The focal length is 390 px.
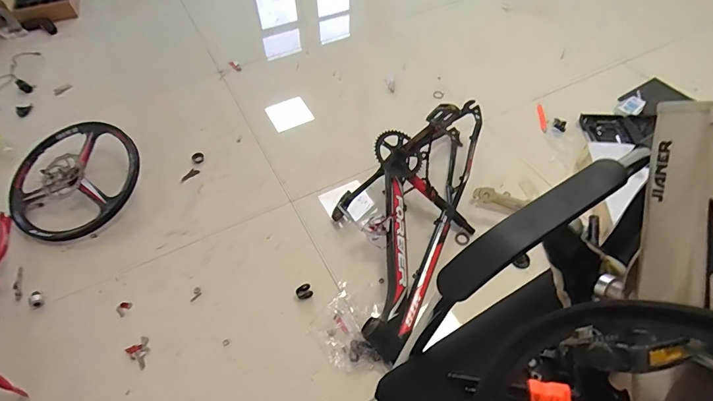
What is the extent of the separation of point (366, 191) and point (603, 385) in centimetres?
90.4

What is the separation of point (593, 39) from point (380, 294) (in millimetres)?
1614

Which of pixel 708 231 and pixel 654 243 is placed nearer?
pixel 708 231

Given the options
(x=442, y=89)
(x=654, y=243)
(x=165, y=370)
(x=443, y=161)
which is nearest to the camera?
(x=654, y=243)

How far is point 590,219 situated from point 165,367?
1.27 meters

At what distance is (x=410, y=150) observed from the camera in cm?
119.4

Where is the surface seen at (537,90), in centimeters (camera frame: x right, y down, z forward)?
(77.3, -47.2, 165.4)

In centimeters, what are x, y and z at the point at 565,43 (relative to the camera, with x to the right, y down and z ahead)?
(97.7, -73.3, 181.4)

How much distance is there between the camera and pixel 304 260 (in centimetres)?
115.3

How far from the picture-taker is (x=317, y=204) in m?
1.32

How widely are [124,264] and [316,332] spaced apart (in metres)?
0.63

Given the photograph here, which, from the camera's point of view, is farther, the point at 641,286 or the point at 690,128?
the point at 641,286

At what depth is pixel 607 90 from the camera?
1600 mm

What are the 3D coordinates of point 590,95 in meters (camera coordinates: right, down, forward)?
(0.960, -0.432, 1.591)

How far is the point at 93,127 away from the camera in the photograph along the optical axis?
1369mm

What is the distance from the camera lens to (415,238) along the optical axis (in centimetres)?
123.5

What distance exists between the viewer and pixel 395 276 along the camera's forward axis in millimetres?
1035

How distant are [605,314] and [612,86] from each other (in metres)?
1.56

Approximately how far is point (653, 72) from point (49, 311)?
2.35 m

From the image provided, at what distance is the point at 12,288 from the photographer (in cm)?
109.7

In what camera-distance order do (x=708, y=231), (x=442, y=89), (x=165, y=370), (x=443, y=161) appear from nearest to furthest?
(x=708, y=231) < (x=165, y=370) < (x=443, y=161) < (x=442, y=89)

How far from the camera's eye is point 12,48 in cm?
168.2
